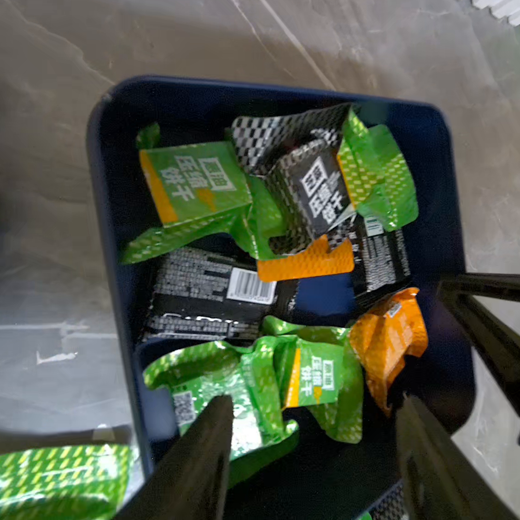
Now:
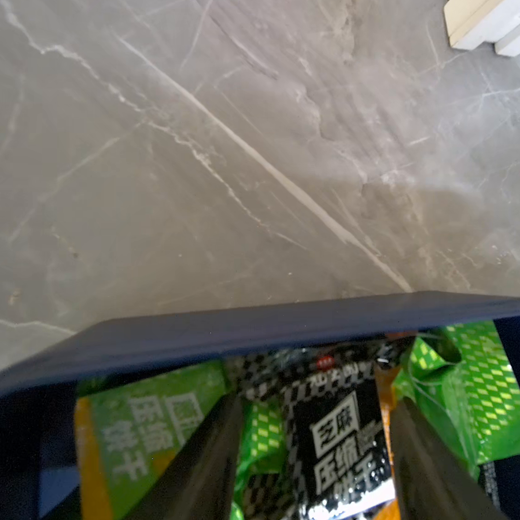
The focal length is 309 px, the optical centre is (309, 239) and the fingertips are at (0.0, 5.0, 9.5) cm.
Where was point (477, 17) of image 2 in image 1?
out of view
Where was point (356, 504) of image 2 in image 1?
[336, 219]
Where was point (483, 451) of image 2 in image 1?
[392, 216]
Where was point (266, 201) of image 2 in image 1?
[277, 44]
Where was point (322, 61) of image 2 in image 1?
out of view
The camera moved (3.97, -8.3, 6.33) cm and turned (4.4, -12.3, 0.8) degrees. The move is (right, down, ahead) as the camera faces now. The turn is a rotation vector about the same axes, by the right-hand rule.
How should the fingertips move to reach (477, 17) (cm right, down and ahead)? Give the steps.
In image 1: out of view, so can't triangulate
Estimated depth ~ 16.9 cm
Right of the camera ~ 9.2 cm
Down from the camera ~ -11.4 cm
Offset = (right, down, depth) - fingertips = (9.2, -11.4, 16.9) - (0.0, 5.0, 9.5) = (9.2, -16.4, 7.4) cm
Between the fingers? no
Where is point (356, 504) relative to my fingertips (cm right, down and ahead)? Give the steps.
In image 1: (336, 219)
Lens distortion: small
Without the rotation = (336, 219) rotated by (-4.4, 12.3, -0.8) degrees = (405, 242)
Shift in y = 242 - 504 = -262 px
Pixels from centre = 242 - 239 = 3 px
Depth = (focal length * move down - pixels from centre * move ahead) / shift = (309 * (-8.3) - 3 * 6.33) / (-262) = (-2564.7 - 18.99) / (-262) = -2583.69 / (-262) = 9.9 cm
Right of the camera ~ 1.5 cm
Down from the camera ~ 7.9 cm
Offset = (right, down, depth) - fingertips = (1.5, 7.9, 9.9) - (0.0, 5.0, 9.5) = (1.5, 2.9, 0.4) cm
Between the fingers? no
